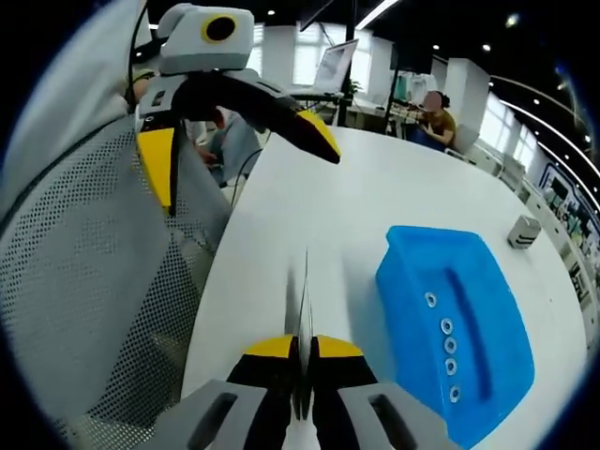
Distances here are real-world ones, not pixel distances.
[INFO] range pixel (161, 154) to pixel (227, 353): 5 inches
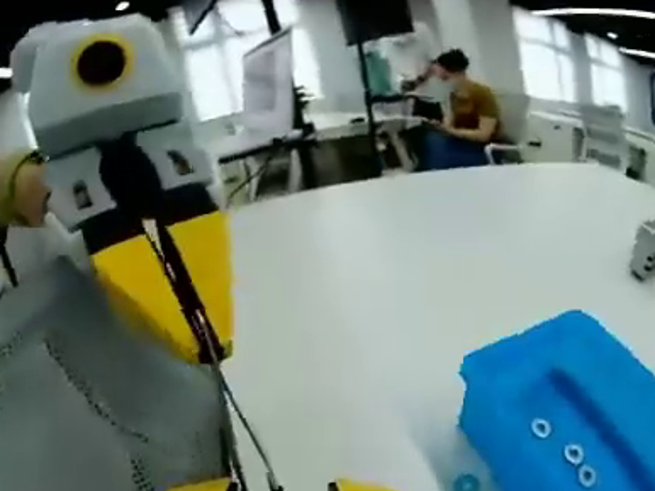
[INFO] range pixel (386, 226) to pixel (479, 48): 139 inches
